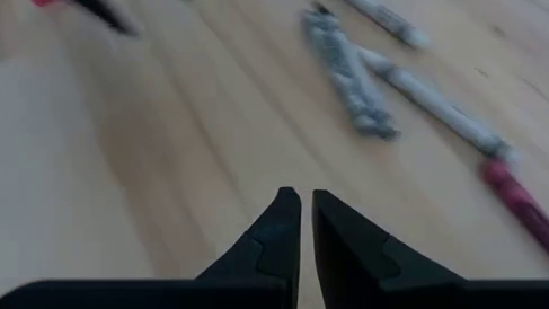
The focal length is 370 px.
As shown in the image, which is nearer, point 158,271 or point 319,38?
point 158,271

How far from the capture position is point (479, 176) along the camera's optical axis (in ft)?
0.528

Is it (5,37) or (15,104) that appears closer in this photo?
(15,104)

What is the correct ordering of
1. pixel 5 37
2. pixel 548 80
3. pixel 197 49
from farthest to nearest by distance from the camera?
pixel 5 37 → pixel 197 49 → pixel 548 80

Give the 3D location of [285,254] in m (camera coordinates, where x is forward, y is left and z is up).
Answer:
(0.067, -0.002, -0.018)

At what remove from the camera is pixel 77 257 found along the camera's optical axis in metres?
0.171

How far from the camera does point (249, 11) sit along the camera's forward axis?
21.8 centimetres

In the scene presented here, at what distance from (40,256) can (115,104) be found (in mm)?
84

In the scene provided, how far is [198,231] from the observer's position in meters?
0.168

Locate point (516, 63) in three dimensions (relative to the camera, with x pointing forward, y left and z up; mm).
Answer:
(181, -121, 45)

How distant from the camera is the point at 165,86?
0.204 m

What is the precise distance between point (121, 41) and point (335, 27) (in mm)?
130

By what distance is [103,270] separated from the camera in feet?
0.546

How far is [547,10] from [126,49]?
0.236 meters

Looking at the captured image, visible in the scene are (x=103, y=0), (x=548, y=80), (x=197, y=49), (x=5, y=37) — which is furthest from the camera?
(x=5, y=37)

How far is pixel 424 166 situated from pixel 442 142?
0.015 meters

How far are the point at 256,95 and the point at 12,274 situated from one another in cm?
14.3

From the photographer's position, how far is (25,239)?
6.99 inches

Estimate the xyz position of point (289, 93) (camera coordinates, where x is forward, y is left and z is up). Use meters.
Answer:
(0.191, -0.008, 0.032)

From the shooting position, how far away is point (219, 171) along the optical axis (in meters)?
0.179

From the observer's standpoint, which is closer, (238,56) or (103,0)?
(103,0)

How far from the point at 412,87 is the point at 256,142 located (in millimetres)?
81

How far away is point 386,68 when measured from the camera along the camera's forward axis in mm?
185
